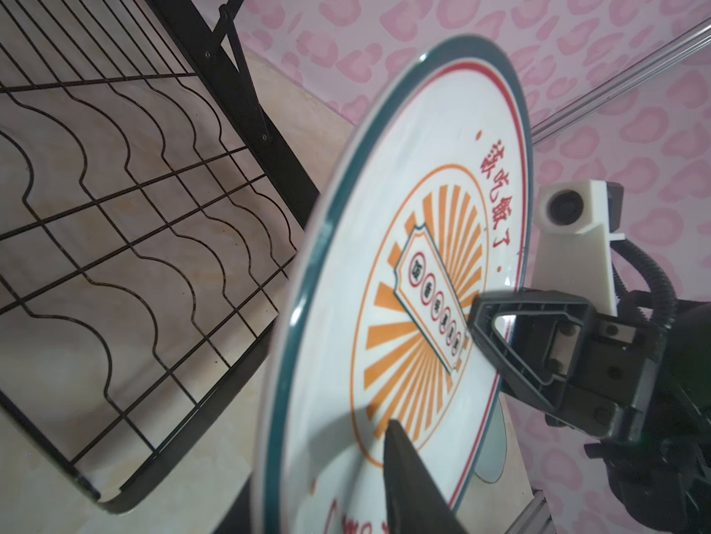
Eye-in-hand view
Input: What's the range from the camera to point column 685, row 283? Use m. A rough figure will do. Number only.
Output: 0.60
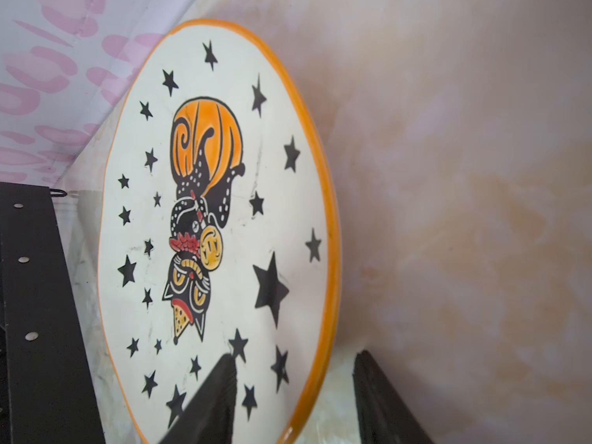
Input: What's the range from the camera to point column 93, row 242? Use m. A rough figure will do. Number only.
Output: 0.30
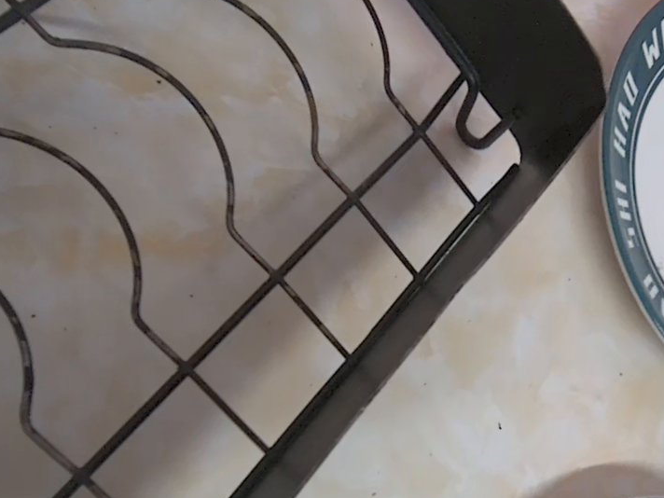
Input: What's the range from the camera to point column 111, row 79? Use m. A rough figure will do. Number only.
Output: 0.21
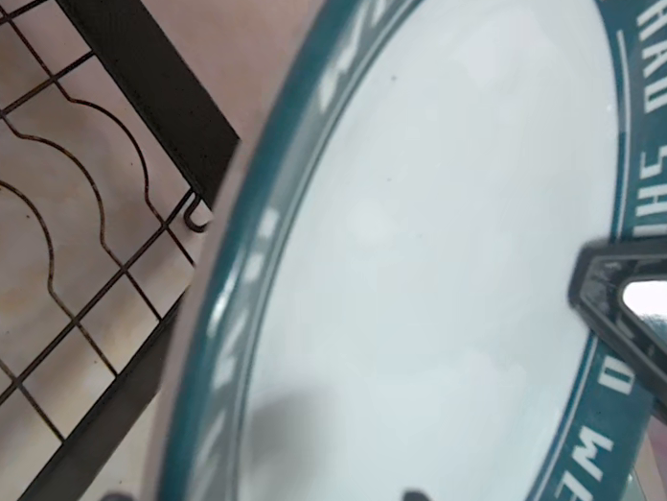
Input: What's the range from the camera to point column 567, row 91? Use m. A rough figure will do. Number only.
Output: 0.16
